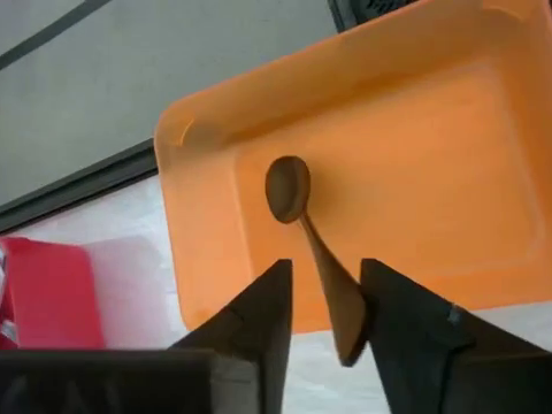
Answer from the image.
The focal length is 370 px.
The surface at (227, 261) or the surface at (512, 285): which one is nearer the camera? the surface at (512, 285)
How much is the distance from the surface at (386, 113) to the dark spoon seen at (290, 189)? 7.2 cm
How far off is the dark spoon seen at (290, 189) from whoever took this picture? 21.7 cm
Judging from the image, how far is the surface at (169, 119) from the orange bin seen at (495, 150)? 17.5 cm
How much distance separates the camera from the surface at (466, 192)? 19.7 cm
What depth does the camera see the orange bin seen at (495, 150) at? 19.2 cm
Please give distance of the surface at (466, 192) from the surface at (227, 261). 14.3 cm
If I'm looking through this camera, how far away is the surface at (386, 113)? 21.6 cm
